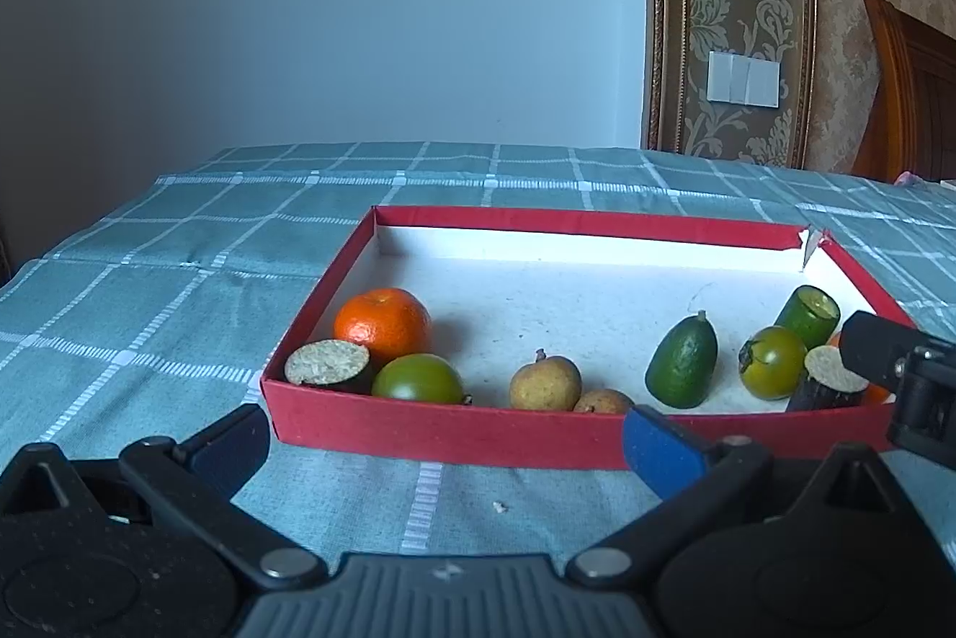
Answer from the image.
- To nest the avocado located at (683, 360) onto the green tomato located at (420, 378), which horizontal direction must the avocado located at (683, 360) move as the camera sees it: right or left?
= left
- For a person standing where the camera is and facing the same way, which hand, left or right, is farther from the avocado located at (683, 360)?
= left
